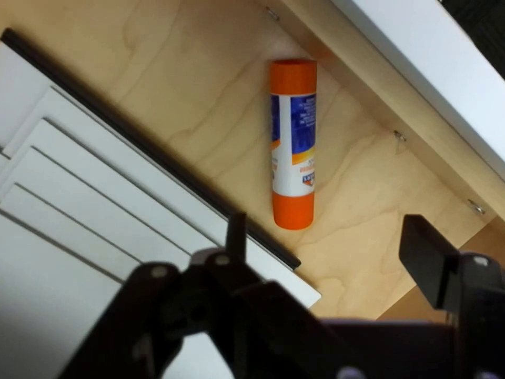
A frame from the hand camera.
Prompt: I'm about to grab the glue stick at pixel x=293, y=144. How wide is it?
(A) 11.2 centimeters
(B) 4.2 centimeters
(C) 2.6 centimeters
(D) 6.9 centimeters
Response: (C) 2.6 centimeters

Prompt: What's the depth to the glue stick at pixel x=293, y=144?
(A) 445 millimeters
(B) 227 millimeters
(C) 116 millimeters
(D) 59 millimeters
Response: (B) 227 millimeters

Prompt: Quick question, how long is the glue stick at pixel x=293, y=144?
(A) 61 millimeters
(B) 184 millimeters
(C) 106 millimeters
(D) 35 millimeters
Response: (C) 106 millimeters

